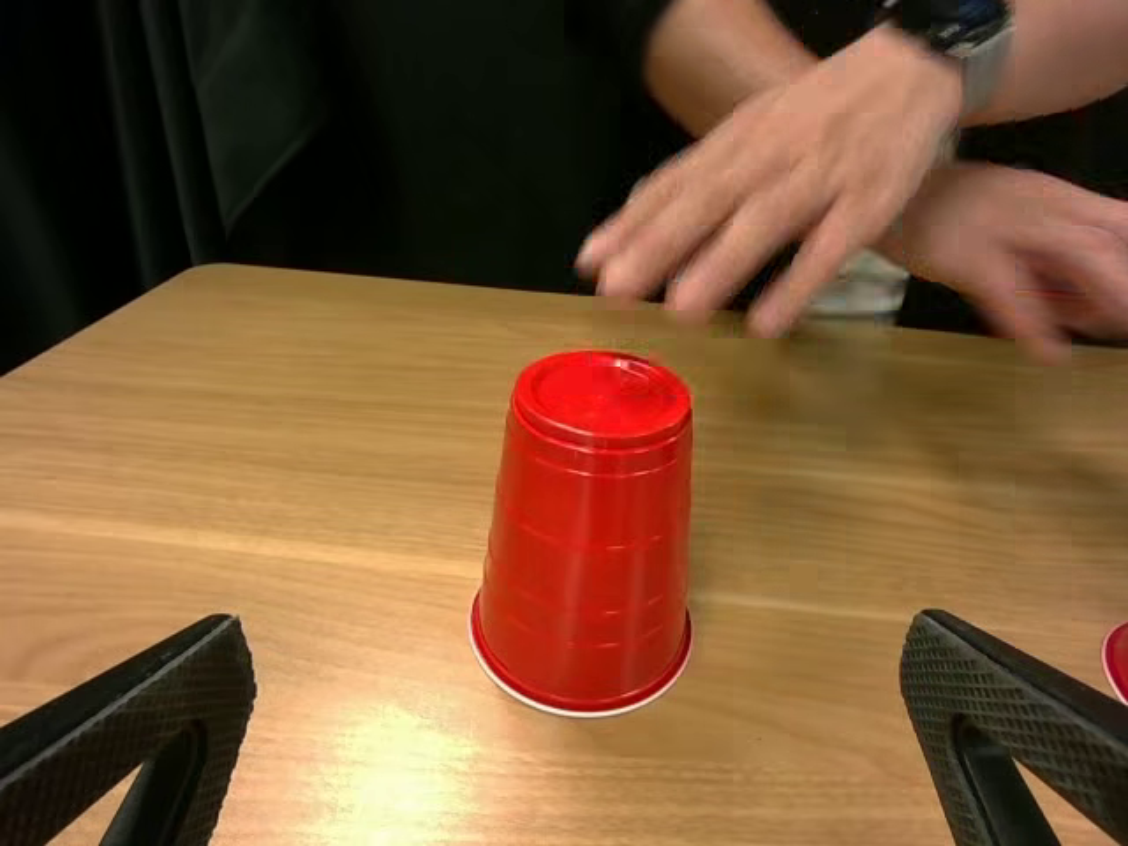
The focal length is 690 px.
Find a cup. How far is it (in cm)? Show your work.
Position in the image: (577, 615)
Edges: (580, 716), (583, 351)
Size in the image = √((583 - 580)² + (716 - 351)²) = 365 px
Physical size ≈ 13.7 cm
Distance = focal length × physical size / size in the image = 690 × 13.7 / 365 = 25.9 cm
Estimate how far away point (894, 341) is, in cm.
57.8
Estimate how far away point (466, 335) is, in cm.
53.1
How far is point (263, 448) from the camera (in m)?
0.388
